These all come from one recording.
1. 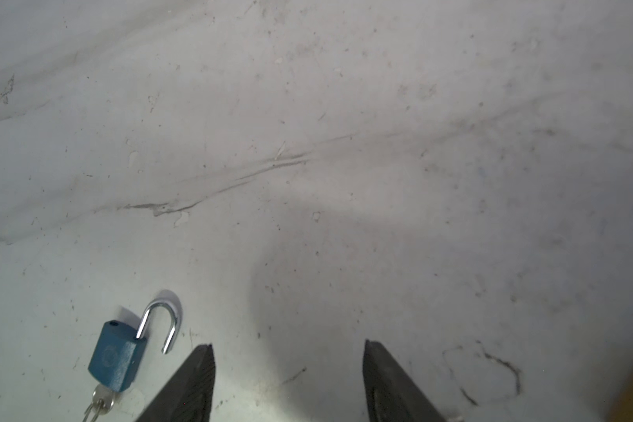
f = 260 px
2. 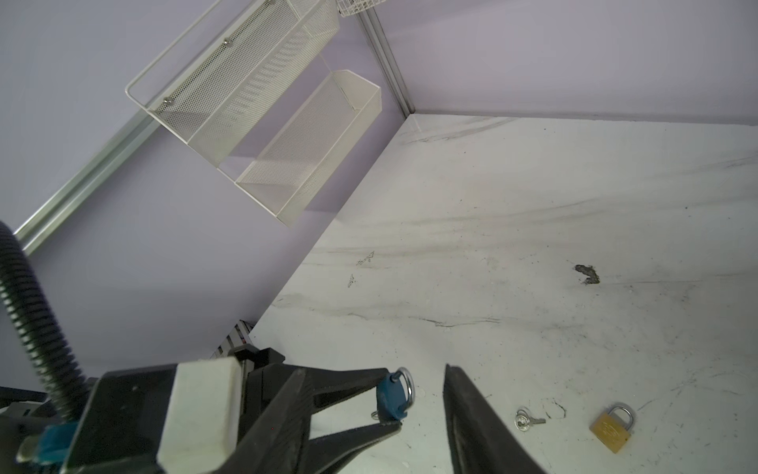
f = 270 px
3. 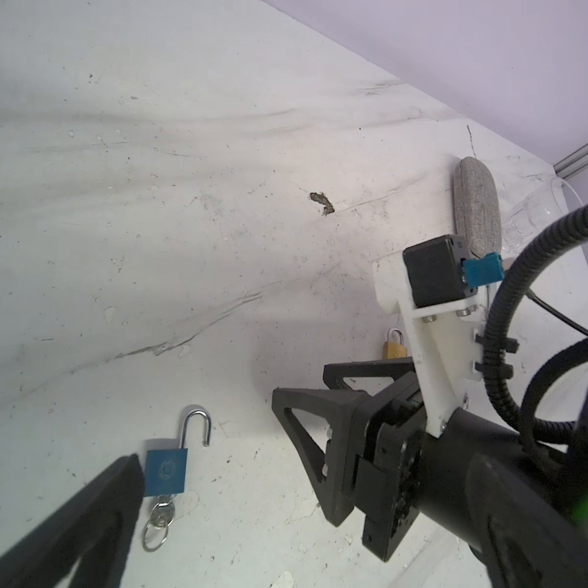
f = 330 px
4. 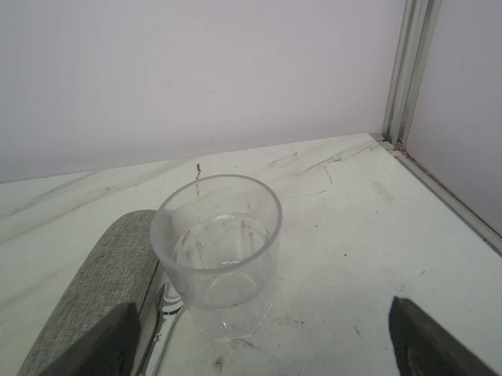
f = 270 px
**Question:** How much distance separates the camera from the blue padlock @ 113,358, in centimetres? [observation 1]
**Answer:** ~13.6 centimetres

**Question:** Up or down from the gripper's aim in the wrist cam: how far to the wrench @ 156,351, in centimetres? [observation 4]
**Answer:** 10.9 centimetres down

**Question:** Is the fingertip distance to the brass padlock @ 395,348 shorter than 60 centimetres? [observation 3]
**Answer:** yes

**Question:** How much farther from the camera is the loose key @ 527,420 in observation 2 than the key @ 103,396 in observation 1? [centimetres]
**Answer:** 17.1 centimetres

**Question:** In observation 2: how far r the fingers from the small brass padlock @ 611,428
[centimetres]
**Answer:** ~33.4 centimetres

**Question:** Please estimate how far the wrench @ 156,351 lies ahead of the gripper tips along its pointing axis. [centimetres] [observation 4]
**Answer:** ~5.0 centimetres

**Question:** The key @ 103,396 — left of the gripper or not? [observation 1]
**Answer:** yes

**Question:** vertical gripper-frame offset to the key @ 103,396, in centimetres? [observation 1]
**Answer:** 6.2 centimetres down

